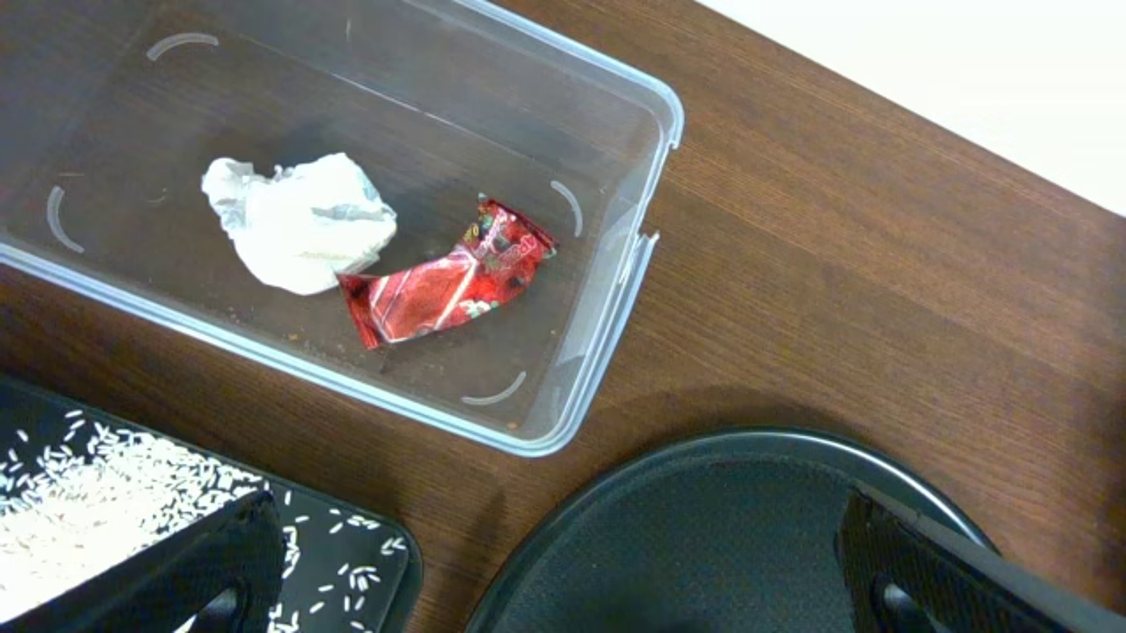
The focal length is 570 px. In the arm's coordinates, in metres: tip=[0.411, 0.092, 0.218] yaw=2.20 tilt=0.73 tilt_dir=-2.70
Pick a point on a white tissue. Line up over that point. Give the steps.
White tissue: pixel (296, 218)
Going straight down, the gripper lands at: (491, 484)
Offset right in the image ≈ -0.107 m
Offset up in the image ≈ 0.130 m
Image right, in the arm's axes = (cos(yaw), sin(yaw)) = (cos(2.20), sin(2.20)) = (-0.589, 0.808)
Image up, in the arm's axes = (-sin(yaw), cos(yaw)) = (-0.808, -0.589)
Move = offset right × image right + offset up × image up = -0.107 × (-0.589, 0.808) + 0.130 × (-0.808, -0.589) = (-0.042, -0.163) m
Target = tip + move = (0.411, 0.092) + (-0.042, -0.163) = (0.369, -0.071) m
Distance to move = √((-0.042)² + (-0.163)²) = 0.168 m
Lined up before moving (within 0.02 m)? 0.168 ≥ 0.02, so no
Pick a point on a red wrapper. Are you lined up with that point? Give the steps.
Red wrapper: pixel (447, 280)
Going straight down, the gripper lands at: (491, 484)
Offset right in the image ≈ -0.029 m
Offset up in the image ≈ 0.100 m
Image right, in the arm's axes = (cos(yaw), sin(yaw)) = (cos(2.20), sin(2.20)) = (-0.589, 0.808)
Image up, in the arm's axes = (-sin(yaw), cos(yaw)) = (-0.808, -0.589)
Move = offset right × image right + offset up × image up = -0.029 × (-0.589, 0.808) + 0.100 × (-0.808, -0.589) = (-0.064, -0.082) m
Target = tip + move = (0.411, 0.092) + (-0.064, -0.082) = (0.347, 0.010) m
Distance to move = √((-0.064)² + (-0.082)²) = 0.104 m
Lined up (within 0.02 m)? 0.104 ≥ 0.02, so no
